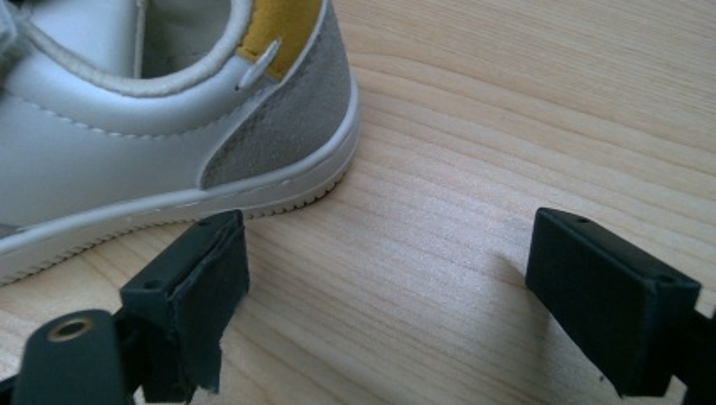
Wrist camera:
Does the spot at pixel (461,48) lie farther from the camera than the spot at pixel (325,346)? Yes.
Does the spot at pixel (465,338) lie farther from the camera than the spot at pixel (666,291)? Yes.
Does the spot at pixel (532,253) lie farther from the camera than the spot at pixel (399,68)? No.
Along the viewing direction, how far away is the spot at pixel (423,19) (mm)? About 158mm.
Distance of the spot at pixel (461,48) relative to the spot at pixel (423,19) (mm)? About 23mm.
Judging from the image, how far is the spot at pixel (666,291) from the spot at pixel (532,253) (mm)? About 32mm.
